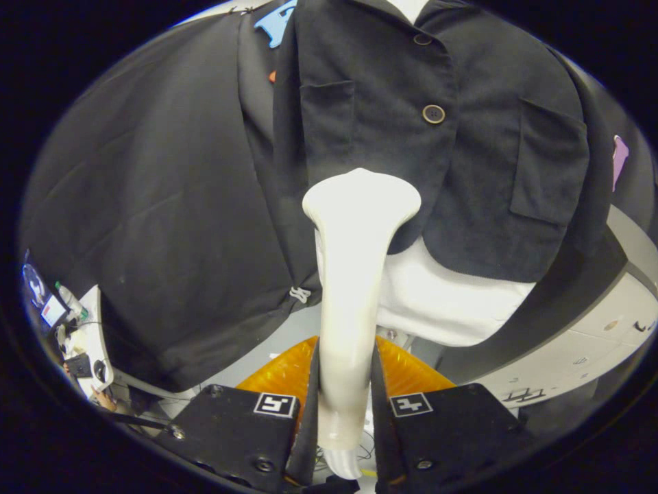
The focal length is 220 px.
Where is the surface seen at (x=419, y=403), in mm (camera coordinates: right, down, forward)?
(31, 66, 55)

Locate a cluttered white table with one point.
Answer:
(83, 344)

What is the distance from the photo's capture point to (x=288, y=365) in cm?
10.0

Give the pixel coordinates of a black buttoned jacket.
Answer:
[425,130]

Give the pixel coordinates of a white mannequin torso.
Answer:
(445, 301)

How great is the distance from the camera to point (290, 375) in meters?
0.09

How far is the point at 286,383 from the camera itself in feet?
0.27

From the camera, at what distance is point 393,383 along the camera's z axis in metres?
0.08

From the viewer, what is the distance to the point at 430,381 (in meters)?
0.07

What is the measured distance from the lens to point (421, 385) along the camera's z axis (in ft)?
0.24

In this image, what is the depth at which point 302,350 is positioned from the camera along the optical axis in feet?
0.39

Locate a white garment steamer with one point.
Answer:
(353, 275)

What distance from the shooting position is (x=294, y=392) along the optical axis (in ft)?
0.25

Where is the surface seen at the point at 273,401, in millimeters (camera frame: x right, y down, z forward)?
(-23, 66, 61)
